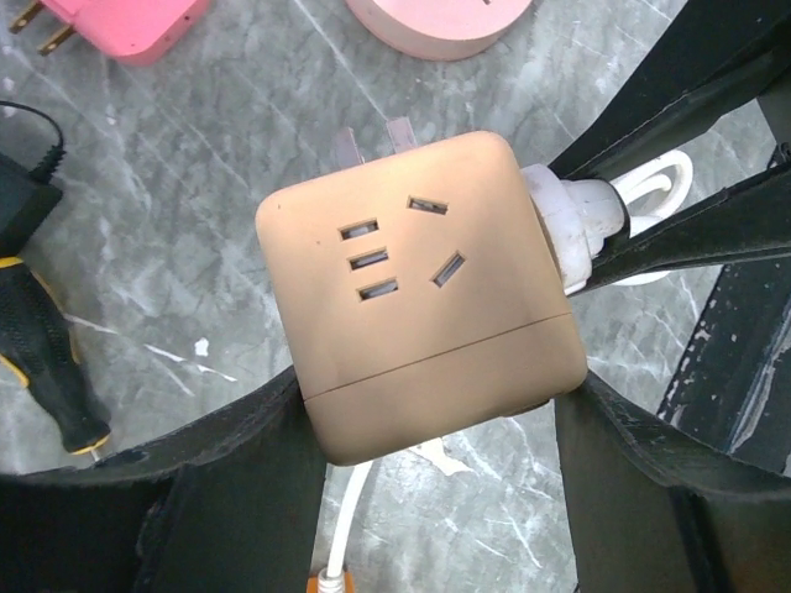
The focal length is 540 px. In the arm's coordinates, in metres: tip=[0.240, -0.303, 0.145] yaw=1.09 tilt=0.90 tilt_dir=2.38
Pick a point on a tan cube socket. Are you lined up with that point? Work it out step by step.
Tan cube socket: at (435, 342)
Spot straight below the gripper: (450, 362)
Gap right in the picture ≈ -0.017 m
Gap up in the picture ≈ 0.011 m
Picture right, in the arm's axes = (cos(yaw), sin(yaw)) = (cos(1.09), sin(1.09)) = (0.462, 0.887)
Picture up, in the arm's axes = (-sin(yaw), cos(yaw)) = (-0.887, 0.462)
Move = gap right × picture right + gap up × picture up = -0.017 × (0.462, 0.887) + 0.011 × (-0.887, 0.462) = (-0.018, -0.010) m
New position = tip + move = (0.240, -0.303) + (-0.018, -0.010) = (0.222, -0.313) m
Distance to move = √((-0.018)² + (-0.010)²) = 0.021 m
Lined up (within 0.02 m)? 0.021 ≥ 0.02, so no
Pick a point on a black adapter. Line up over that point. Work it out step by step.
Black adapter: at (5, 197)
Spot straight below the gripper: (450, 362)
Gap right in the picture ≈ -0.143 m
Gap up in the picture ≈ 0.052 m
Picture right, in the arm's axes = (cos(yaw), sin(yaw)) = (cos(1.09), sin(1.09)) = (0.462, 0.887)
Picture up, in the arm's axes = (-sin(yaw), cos(yaw)) = (-0.887, 0.462)
Move = gap right × picture right + gap up × picture up = -0.143 × (0.462, 0.887) + 0.052 × (-0.887, 0.462) = (-0.112, -0.103) m
New position = tip + move = (0.240, -0.303) + (-0.112, -0.103) = (0.128, -0.406) m
Distance to move = √((-0.112)² + (-0.103)²) = 0.152 m
Lined up before the move (within 0.02 m)? 0.152 ≥ 0.02, so no
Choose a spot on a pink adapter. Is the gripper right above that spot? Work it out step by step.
Pink adapter: at (132, 27)
Spot straight below the gripper: (450, 362)
Gap right in the picture ≈ -0.103 m
Gap up in the picture ≈ 0.123 m
Picture right, in the arm's axes = (cos(yaw), sin(yaw)) = (cos(1.09), sin(1.09)) = (0.462, 0.887)
Picture up, in the arm's axes = (-sin(yaw), cos(yaw)) = (-0.887, 0.462)
Move = gap right × picture right + gap up × picture up = -0.103 × (0.462, 0.887) + 0.123 × (-0.887, 0.462) = (-0.157, -0.035) m
New position = tip + move = (0.240, -0.303) + (-0.157, -0.035) = (0.083, -0.338) m
Distance to move = √((-0.157)² + (-0.035)²) = 0.161 m
Lined up (within 0.02 m)? 0.161 ≥ 0.02, so no
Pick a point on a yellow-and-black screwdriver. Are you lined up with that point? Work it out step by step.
Yellow-and-black screwdriver: at (24, 326)
Spot straight below the gripper: (450, 362)
Gap right in the picture ≈ -0.139 m
Gap up in the picture ≈ 0.003 m
Picture right, in the arm's axes = (cos(yaw), sin(yaw)) = (cos(1.09), sin(1.09)) = (0.462, 0.887)
Picture up, in the arm's axes = (-sin(yaw), cos(yaw)) = (-0.887, 0.462)
Move = gap right × picture right + gap up × picture up = -0.139 × (0.462, 0.887) + 0.003 × (-0.887, 0.462) = (-0.067, -0.122) m
New position = tip + move = (0.240, -0.303) + (-0.067, -0.122) = (0.173, -0.425) m
Distance to move = √((-0.067)² + (-0.122)²) = 0.139 m
Lined up (within 0.02 m)? 0.139 ≥ 0.02, so no
